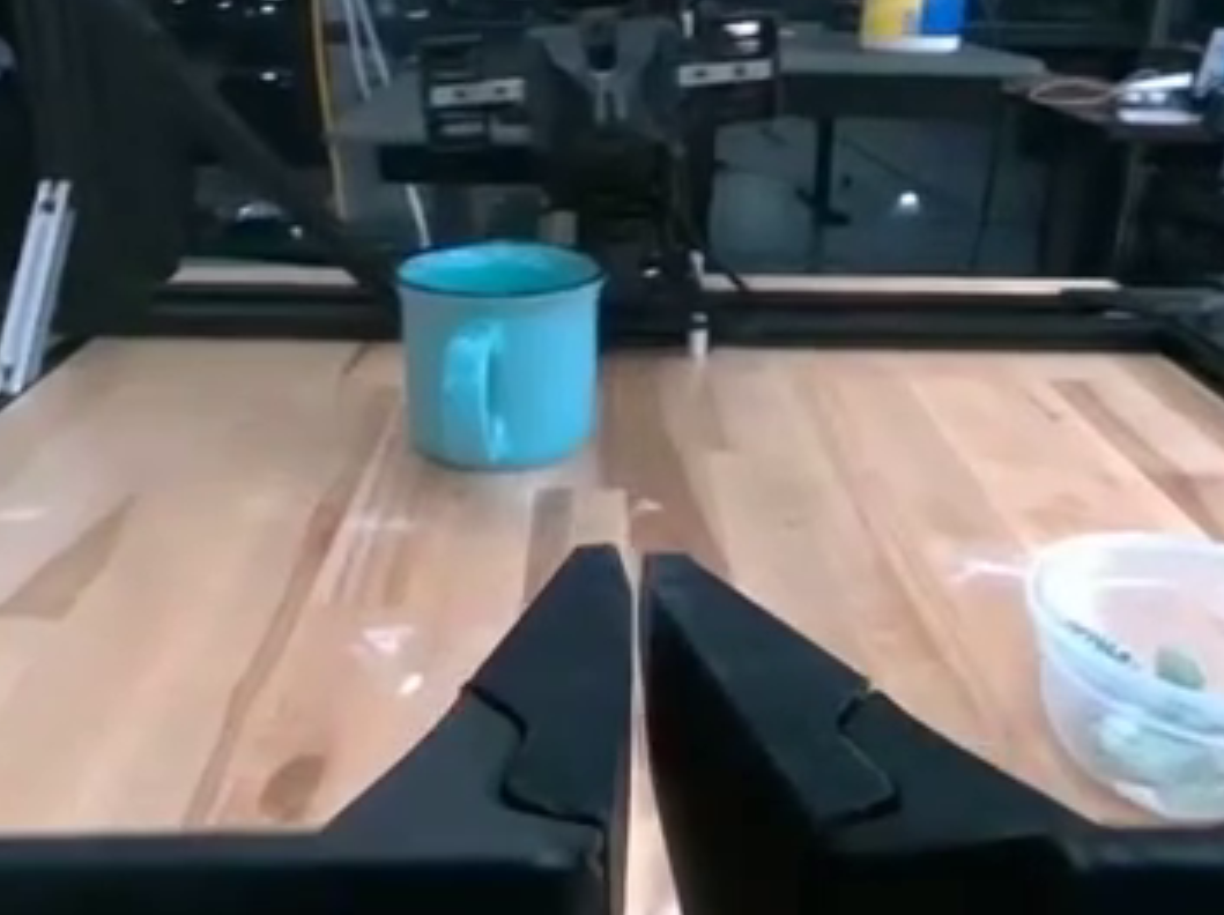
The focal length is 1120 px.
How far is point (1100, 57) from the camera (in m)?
3.274
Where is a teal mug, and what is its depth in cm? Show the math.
Pixel: (514, 344)
Edges: (407, 356), (594, 356)
Size in pixels = 594 − 407 = 187 px
Physical size ≈ 9.4 cm
Distance from the camera = focal length × physical size / size in pixels = 1120 × 9.4 / 187 = 56.3 cm
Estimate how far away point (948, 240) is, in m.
2.778
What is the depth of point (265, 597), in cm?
46.0
